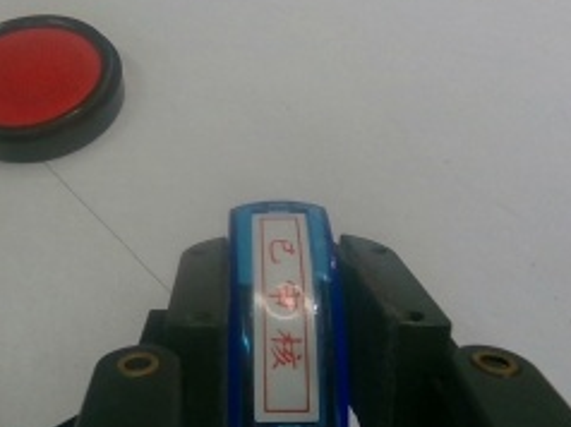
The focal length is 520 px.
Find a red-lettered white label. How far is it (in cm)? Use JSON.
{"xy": [284, 358], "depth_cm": 8.3}
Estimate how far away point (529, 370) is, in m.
0.070
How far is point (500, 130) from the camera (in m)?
0.204
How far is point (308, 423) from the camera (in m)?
0.080
